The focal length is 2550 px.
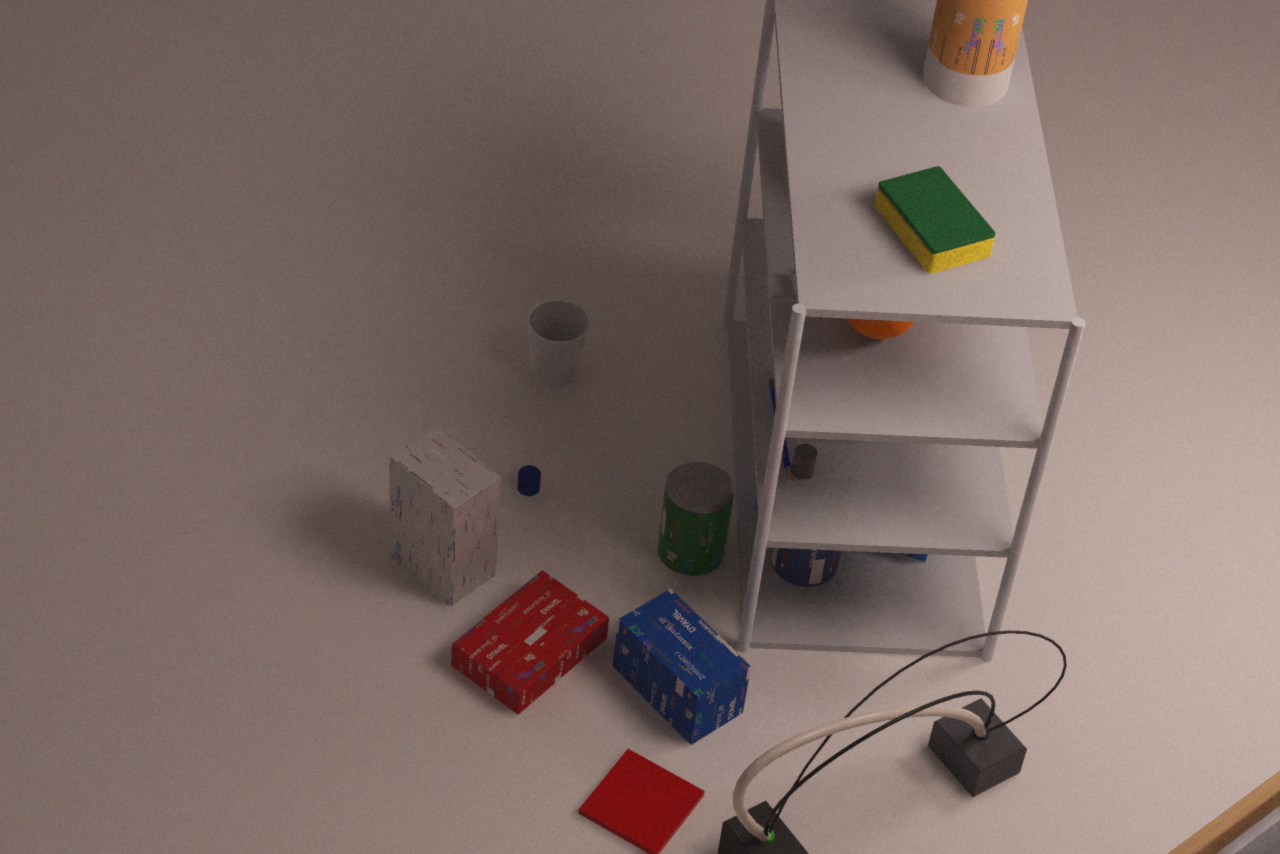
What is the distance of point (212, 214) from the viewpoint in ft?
10.248

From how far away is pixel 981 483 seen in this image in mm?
2667

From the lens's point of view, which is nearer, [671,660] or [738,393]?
[671,660]

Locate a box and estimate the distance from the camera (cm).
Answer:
(681, 666), 258.4 cm

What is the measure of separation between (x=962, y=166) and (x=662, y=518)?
51.4 cm

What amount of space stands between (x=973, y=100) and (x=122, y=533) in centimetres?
101.4

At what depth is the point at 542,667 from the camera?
2622 mm

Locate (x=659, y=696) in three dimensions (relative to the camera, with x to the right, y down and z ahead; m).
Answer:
(0.020, 0.277, 2.621)

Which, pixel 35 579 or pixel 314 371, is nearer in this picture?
pixel 35 579

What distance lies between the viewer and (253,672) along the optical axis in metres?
2.636

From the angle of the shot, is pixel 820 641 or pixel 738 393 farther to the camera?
pixel 738 393

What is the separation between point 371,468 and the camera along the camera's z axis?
2.849 meters

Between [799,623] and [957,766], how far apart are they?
0.242 meters

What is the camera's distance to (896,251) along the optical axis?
95.39 inches

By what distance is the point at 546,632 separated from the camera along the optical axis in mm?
2655

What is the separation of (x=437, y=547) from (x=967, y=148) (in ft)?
2.245

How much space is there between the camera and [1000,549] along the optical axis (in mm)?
2604

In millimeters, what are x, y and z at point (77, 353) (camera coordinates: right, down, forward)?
(-647, -85, 2939)
